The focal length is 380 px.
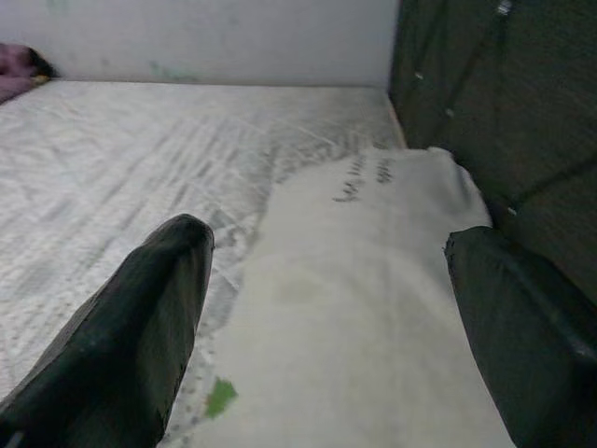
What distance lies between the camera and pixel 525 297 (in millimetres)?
71

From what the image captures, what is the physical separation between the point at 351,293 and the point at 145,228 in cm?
49.3

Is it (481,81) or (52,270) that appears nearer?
(481,81)

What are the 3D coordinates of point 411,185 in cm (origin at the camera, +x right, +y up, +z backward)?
(14.3, 4.7, -48.5)

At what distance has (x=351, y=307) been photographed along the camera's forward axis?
1.116ft

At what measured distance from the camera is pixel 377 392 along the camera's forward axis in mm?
281

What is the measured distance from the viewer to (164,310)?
6.9 cm

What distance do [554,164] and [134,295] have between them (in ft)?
1.293

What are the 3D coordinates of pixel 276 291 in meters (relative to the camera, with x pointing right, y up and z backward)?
(-0.024, -0.072, -0.396)

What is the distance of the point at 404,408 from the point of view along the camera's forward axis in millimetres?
268

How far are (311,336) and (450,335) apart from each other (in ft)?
0.374

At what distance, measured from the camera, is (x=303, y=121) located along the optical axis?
1105mm

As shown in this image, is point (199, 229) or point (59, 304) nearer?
point (199, 229)

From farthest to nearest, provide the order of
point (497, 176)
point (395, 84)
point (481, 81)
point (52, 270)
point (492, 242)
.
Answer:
point (395, 84)
point (52, 270)
point (481, 81)
point (497, 176)
point (492, 242)

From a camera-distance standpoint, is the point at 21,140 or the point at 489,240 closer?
the point at 489,240

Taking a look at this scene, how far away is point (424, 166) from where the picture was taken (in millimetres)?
539

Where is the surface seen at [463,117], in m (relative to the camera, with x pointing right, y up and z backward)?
(0.253, 0.162, -0.588)

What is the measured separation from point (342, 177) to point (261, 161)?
0.425m

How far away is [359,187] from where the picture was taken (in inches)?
19.34

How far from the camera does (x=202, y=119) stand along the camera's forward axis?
3.679 ft

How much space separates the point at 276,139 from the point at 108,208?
45.2 cm

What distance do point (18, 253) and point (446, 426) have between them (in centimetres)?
70.8

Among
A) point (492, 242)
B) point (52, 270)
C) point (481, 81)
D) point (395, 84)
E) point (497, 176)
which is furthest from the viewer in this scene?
point (395, 84)
